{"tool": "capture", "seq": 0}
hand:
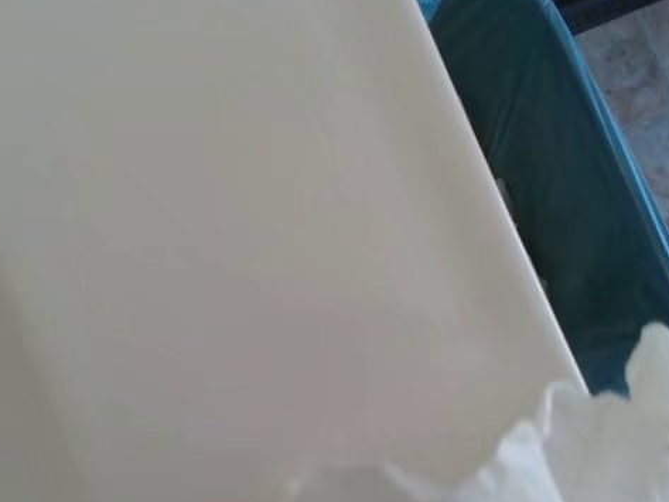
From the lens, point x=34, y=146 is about 19.1 cm away.
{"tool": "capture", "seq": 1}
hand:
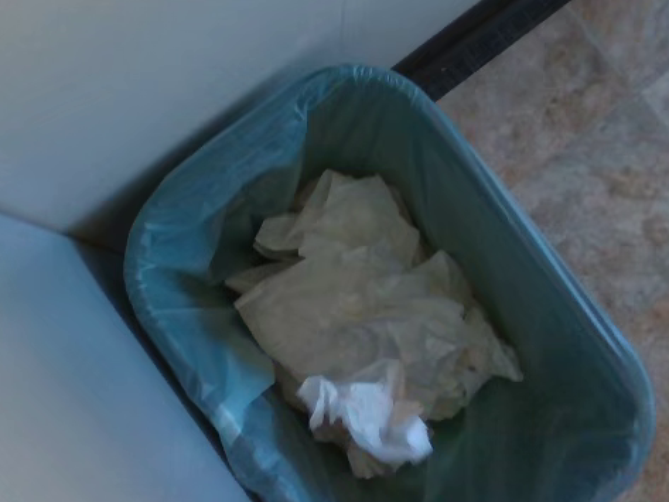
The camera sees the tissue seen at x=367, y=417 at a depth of 68.6 cm.
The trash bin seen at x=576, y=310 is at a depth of 61.2 cm.
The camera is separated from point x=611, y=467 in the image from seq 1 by 60.0 cm.
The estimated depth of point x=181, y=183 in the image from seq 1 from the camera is 54.5 cm.
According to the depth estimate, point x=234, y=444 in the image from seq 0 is 19.0 cm from the camera.
